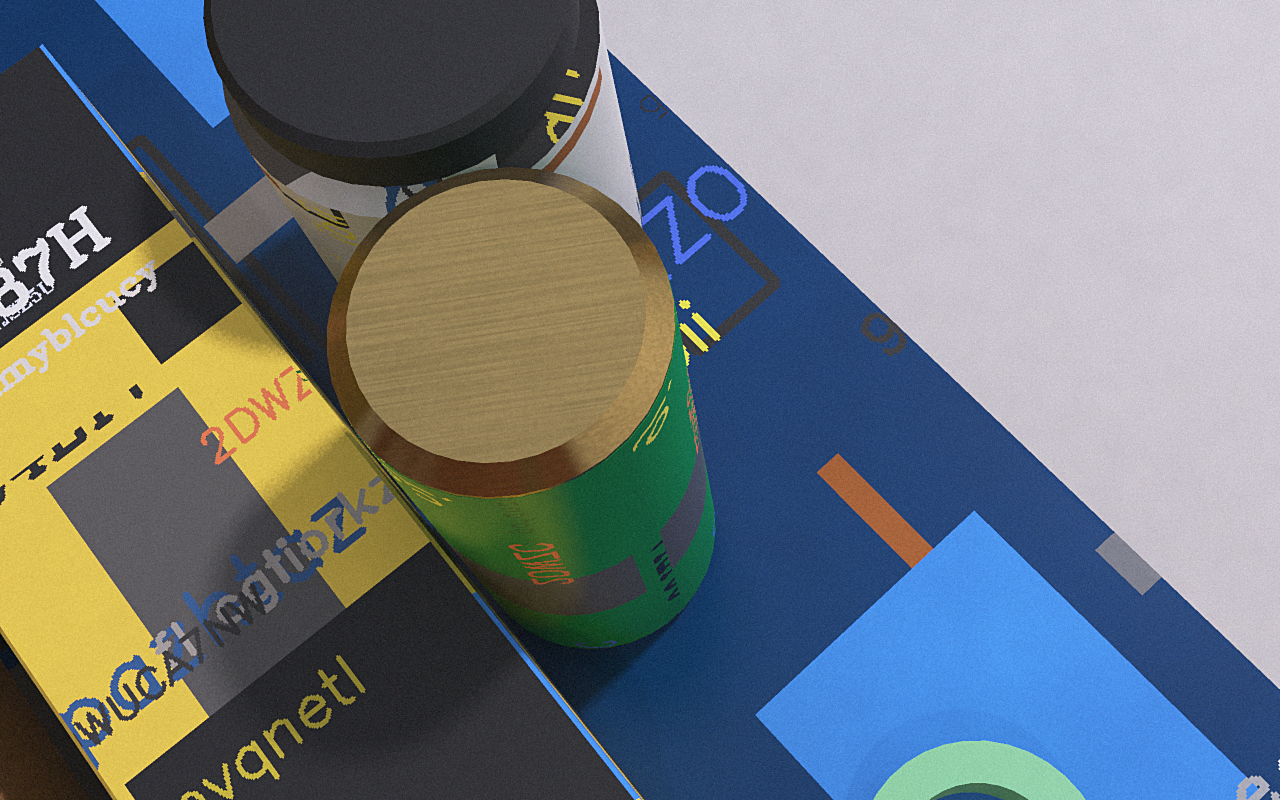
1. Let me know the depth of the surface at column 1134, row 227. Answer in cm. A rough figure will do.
127 cm.
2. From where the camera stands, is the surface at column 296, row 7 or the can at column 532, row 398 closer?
The can at column 532, row 398.
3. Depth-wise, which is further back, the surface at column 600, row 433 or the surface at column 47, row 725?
The surface at column 47, row 725.
